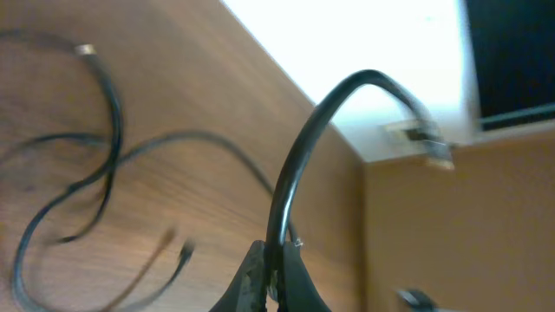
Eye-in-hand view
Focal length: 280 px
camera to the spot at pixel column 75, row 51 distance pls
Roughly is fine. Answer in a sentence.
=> From the lens, the spot at pixel column 75, row 51 is about 13 inches away.
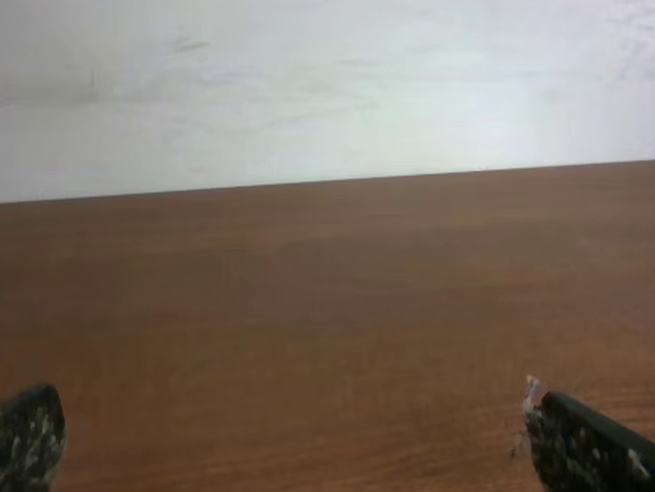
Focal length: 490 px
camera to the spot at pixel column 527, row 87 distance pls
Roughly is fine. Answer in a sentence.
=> From the lens, the spot at pixel column 527, row 87 is about 25 inches away.
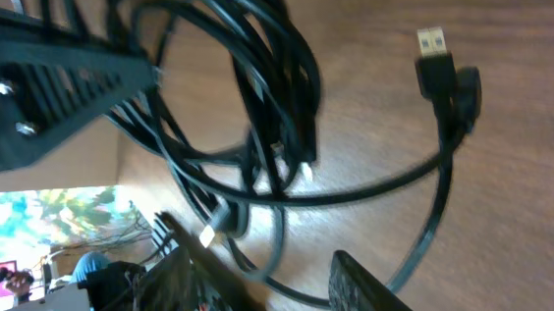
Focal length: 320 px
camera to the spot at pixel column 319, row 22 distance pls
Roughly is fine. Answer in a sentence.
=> From the lens, the spot at pixel column 319, row 22 is about 13 inches away.
